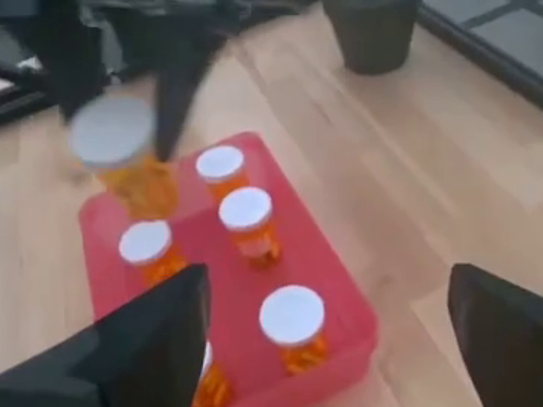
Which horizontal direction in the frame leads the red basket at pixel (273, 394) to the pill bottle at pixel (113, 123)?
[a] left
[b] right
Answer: a
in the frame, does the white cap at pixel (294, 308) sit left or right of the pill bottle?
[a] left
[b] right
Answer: b
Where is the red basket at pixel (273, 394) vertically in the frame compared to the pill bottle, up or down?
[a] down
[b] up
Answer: a
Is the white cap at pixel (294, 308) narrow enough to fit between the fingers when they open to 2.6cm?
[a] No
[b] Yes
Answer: a
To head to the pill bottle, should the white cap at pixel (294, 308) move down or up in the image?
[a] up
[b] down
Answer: a
